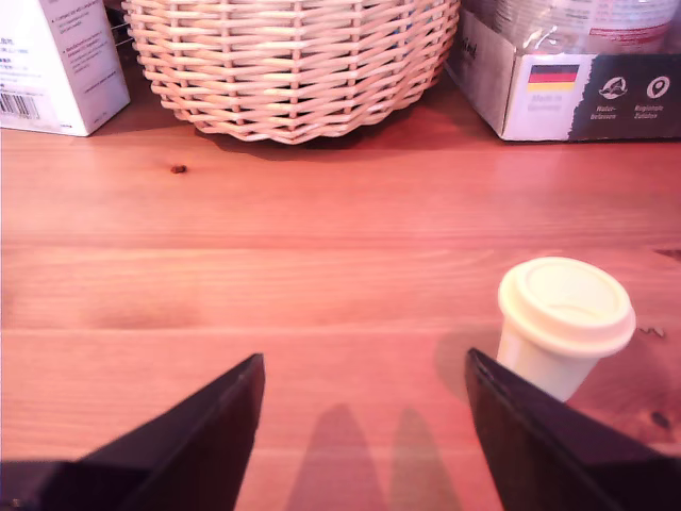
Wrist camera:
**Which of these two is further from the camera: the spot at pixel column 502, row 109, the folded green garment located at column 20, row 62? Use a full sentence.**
This photo doesn't show any folded green garment.

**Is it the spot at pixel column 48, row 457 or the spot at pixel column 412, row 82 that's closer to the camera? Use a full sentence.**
When the spot at pixel column 48, row 457 and the spot at pixel column 412, row 82 are compared by distance to the camera, the closer is the spot at pixel column 48, row 457.

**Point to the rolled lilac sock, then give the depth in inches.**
I don't see any rolled lilac sock in this image.

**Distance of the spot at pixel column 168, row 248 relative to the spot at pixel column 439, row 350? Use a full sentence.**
The distance separating the spot at pixel column 439, row 350 and the spot at pixel column 168, row 248 is roughly 5.1 inches.

